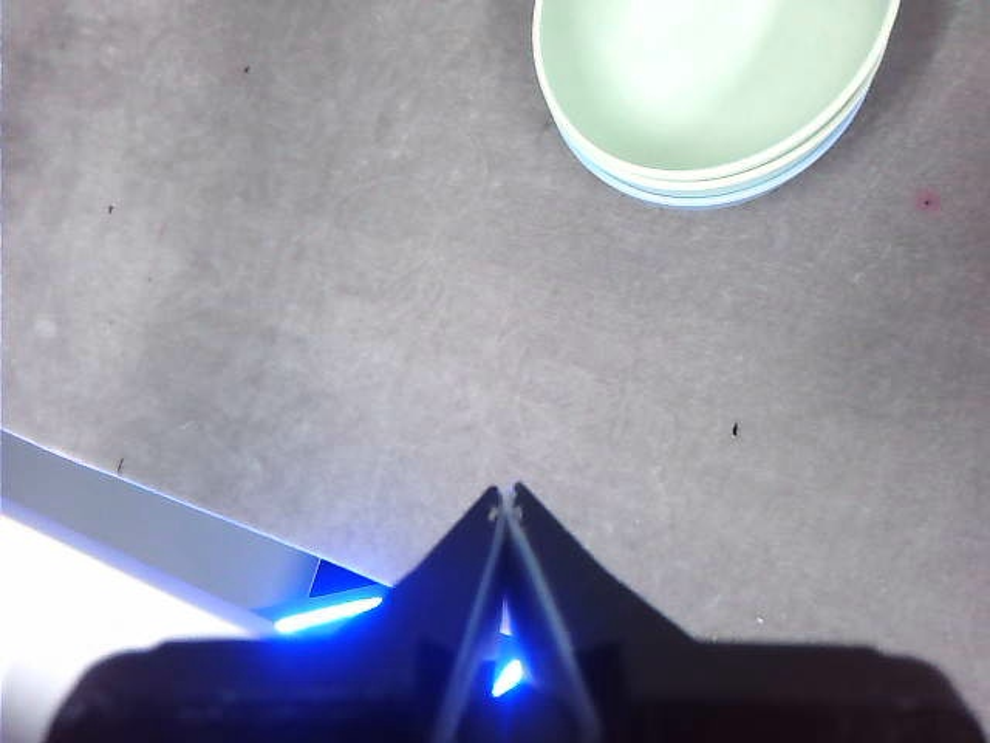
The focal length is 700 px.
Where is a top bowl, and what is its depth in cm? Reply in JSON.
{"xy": [669, 89], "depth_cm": 34.5}
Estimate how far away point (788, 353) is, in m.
0.33
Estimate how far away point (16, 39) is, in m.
0.47
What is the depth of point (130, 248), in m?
0.43
